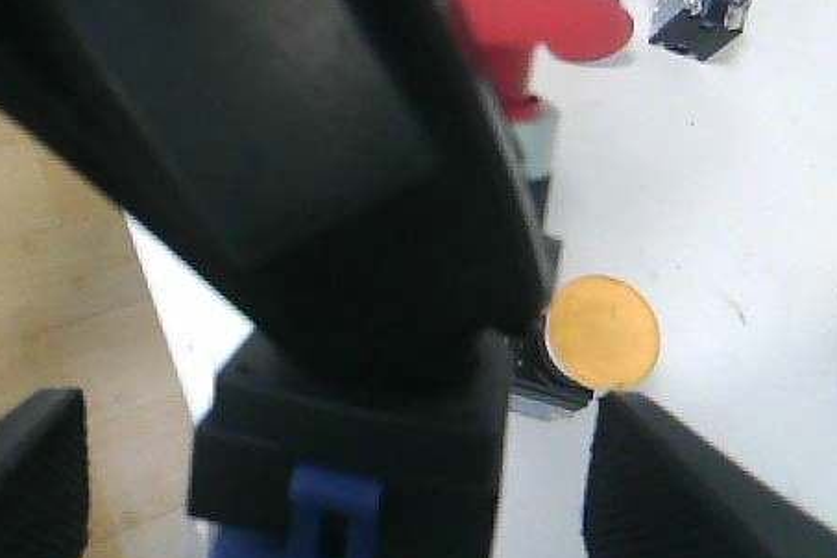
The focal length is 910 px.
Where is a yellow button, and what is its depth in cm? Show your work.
Position in the image: (599, 324)
Edge pixels: (547, 332), (658, 332)
Apparent span = 658 − 547 = 111 px
Actual span ≈ 3.6 cm
Distance from the camera = focal length × actual span ÷ apparent span = 910 × 3.6 ÷ 111 = 29.5 cm
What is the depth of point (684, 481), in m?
0.09
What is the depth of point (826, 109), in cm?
43.9
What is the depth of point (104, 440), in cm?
100.0
